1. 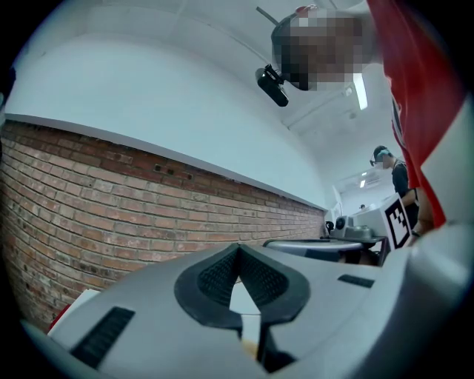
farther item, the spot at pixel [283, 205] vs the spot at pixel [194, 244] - the spot at pixel [283, 205]
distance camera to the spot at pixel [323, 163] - 9.6 ft
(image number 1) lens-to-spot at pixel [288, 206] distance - 4.4 ft
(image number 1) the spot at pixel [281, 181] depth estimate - 3.7 ft
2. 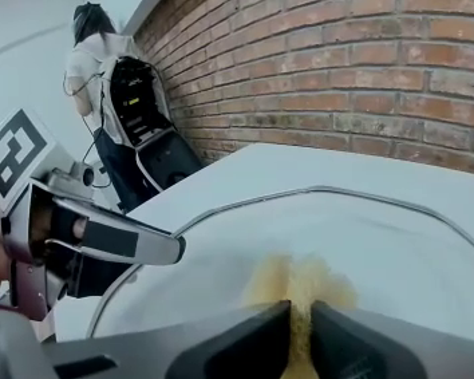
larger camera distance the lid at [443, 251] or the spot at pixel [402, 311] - the lid at [443, 251]
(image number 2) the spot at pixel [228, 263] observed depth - 0.8 ft
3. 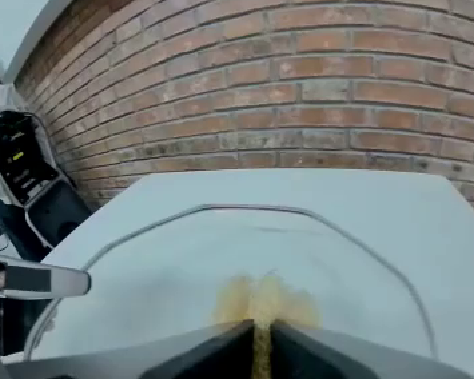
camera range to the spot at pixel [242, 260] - 0.8 ft
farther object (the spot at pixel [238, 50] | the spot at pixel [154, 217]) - the spot at pixel [238, 50]
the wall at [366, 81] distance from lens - 1.3 ft
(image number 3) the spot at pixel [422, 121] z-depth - 1.3 ft
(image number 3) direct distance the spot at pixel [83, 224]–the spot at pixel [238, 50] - 1.9 ft
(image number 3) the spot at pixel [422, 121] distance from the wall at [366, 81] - 0.6 ft
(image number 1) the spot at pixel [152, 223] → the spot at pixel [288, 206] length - 4.5 ft
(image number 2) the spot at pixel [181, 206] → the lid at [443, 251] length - 1.4 ft
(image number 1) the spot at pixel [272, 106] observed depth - 5.9 ft
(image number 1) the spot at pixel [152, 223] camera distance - 1.6 ft
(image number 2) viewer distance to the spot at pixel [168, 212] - 1.3 ft
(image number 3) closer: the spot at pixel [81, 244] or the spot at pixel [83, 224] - the spot at pixel [81, 244]
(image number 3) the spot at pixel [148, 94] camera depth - 2.1 ft
